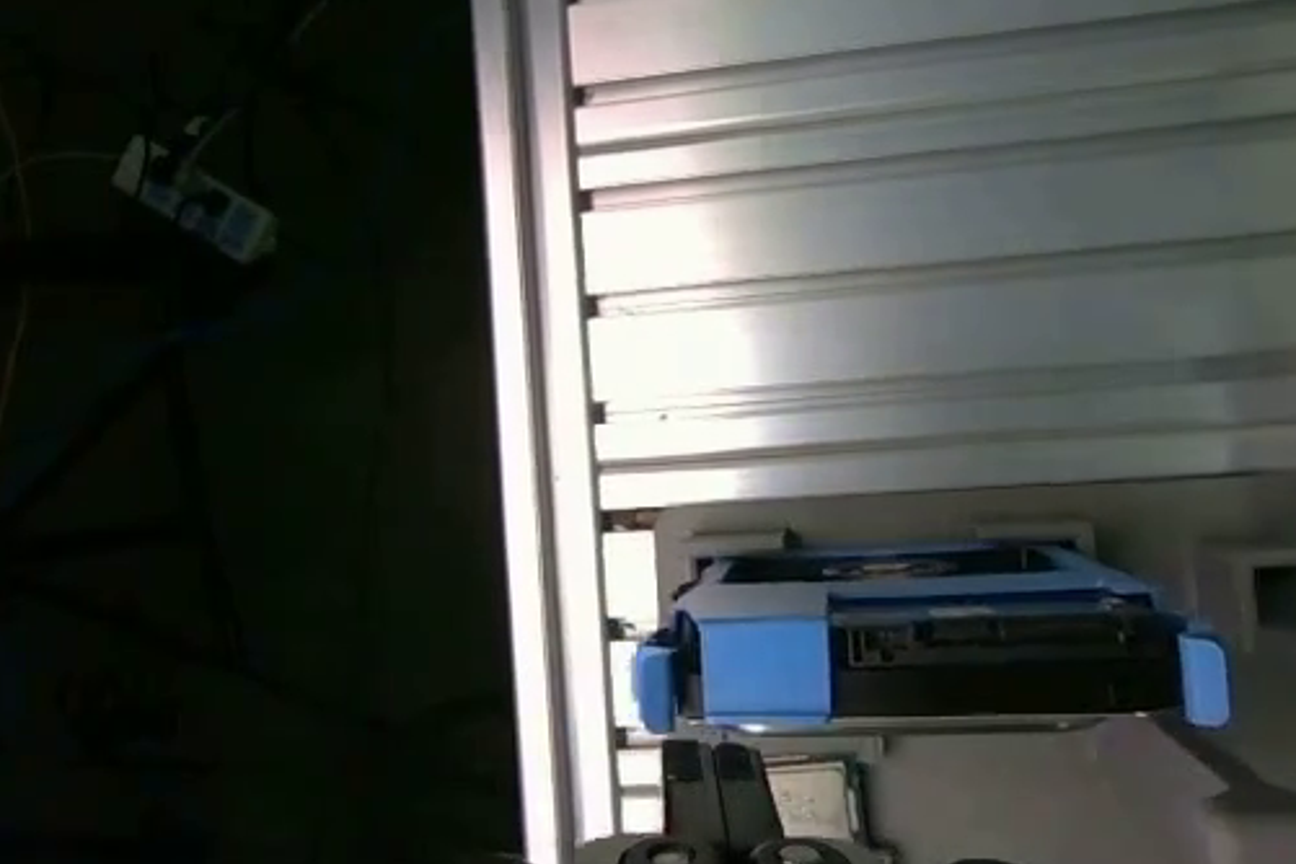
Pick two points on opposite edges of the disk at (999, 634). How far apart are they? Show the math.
Real size ≈ 11.1 cm
Endpoints: (647, 638), (1206, 632)
Apparent size = √((1206 − 647)² + (638 − 632)²) = 559 px
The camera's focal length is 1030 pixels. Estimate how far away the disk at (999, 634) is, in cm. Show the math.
Depth = focal length × real size / apparent size = 1030 × 11.1 / 559 = 20.5 cm
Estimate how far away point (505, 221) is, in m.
0.386
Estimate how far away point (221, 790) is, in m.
1.296
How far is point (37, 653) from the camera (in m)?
1.337
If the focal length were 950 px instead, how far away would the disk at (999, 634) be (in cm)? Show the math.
Depth = focal length × real size / apparent size = 950 × 11.1 / 559 = 18.9 cm
